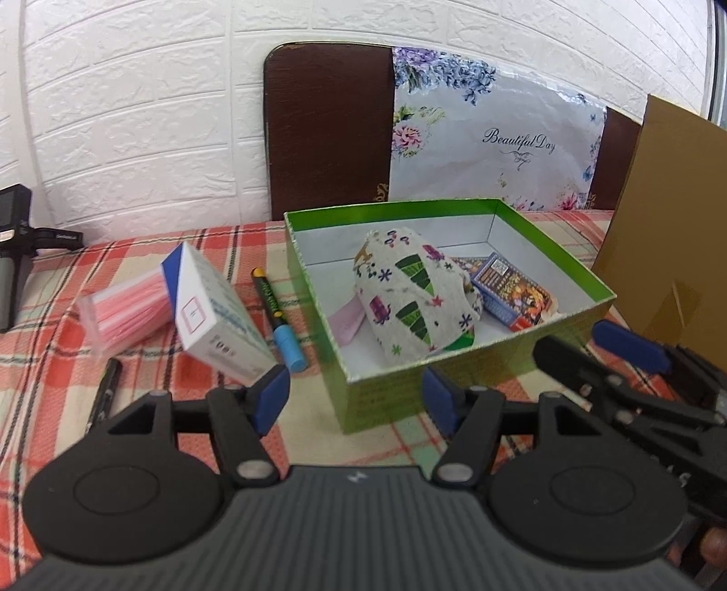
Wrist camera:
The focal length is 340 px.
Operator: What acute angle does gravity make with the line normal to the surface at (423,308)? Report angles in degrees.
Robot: 39 deg.
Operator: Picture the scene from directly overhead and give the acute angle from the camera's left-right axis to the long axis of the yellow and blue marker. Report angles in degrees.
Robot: 62 deg.
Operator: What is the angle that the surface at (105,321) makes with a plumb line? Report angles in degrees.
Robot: 79 deg.
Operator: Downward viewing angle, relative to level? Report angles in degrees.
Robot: 39 deg.
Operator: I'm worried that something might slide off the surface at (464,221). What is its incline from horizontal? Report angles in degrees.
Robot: 87 deg.
